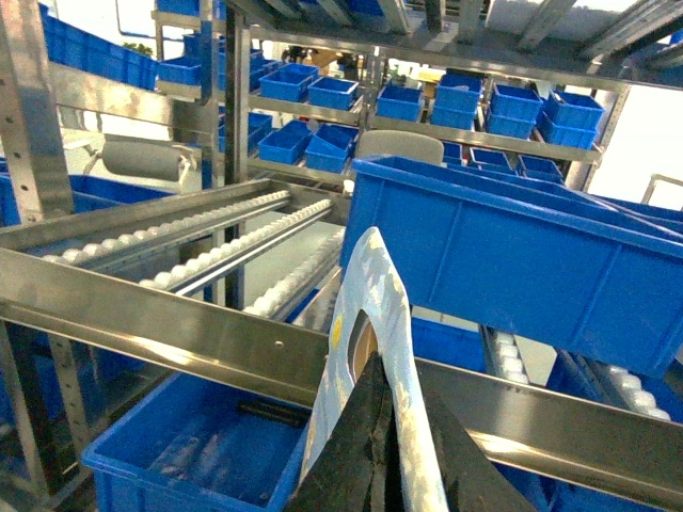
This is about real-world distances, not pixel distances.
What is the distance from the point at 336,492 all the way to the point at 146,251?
814 millimetres

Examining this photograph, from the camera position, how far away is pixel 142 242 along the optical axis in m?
0.78

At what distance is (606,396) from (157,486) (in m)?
0.71

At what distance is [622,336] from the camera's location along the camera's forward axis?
1.778ft

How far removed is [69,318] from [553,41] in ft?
3.75

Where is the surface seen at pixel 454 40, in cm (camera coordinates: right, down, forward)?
(26.7, -58.1, 109.4)

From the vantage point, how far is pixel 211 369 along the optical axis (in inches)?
20.74

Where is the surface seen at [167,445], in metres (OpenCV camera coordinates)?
(-0.440, 0.434, 1.026)

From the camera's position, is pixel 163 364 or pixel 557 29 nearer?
pixel 163 364

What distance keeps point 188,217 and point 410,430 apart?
105.4 cm

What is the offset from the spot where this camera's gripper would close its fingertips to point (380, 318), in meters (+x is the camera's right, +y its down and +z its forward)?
(-0.002, -0.010, 0.002)

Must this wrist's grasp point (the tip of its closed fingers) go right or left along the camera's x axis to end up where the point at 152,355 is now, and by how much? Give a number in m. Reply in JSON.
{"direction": "left", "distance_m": 0.261}

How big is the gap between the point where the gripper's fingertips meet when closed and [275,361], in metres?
0.42

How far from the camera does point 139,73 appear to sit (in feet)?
3.95

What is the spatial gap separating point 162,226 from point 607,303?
78.1cm

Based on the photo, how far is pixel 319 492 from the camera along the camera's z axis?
0.06 meters

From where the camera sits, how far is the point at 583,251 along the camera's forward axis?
1.713ft

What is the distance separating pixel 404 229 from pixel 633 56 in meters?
0.85

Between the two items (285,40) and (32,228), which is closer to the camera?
(32,228)

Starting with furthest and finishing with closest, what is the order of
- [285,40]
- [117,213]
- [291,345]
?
[285,40] > [117,213] > [291,345]

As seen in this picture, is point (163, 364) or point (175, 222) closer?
point (163, 364)

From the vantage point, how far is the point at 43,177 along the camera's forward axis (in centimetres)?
68.0

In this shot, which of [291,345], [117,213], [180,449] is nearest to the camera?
[291,345]

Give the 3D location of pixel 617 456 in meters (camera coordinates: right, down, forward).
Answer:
(0.285, 0.203, 0.454)

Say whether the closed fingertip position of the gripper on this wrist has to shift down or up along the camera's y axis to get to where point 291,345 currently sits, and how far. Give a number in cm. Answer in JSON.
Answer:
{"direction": "down", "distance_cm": 6.8}

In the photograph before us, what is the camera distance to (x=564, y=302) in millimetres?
549

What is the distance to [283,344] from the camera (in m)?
0.49
